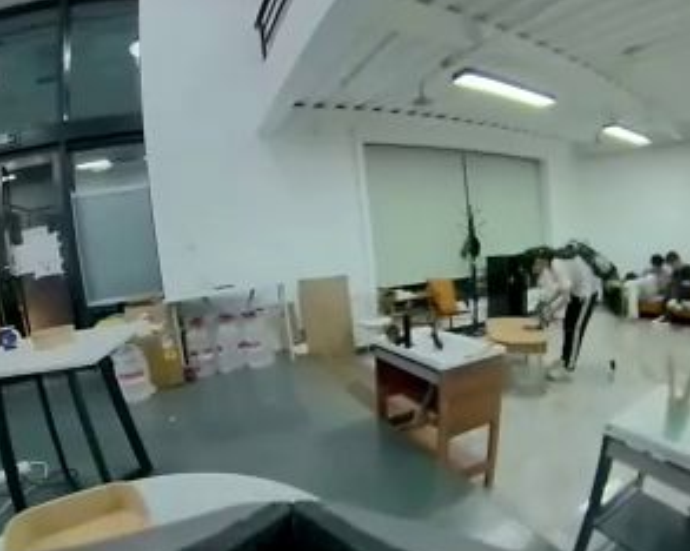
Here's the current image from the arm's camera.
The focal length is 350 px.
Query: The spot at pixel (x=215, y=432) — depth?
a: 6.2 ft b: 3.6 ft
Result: a
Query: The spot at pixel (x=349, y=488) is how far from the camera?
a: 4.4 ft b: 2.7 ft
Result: a
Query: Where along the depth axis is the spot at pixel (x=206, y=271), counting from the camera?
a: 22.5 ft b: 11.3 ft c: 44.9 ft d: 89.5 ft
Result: b
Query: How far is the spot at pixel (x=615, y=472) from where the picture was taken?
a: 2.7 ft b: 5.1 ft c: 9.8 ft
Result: b
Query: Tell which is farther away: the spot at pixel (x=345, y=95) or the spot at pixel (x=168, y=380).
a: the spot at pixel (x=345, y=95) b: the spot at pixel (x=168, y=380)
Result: a
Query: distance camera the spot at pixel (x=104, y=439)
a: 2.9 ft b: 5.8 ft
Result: b
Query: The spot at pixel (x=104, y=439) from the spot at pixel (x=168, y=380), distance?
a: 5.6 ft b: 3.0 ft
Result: b
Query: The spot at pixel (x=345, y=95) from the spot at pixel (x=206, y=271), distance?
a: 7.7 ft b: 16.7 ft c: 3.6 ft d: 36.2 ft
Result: a
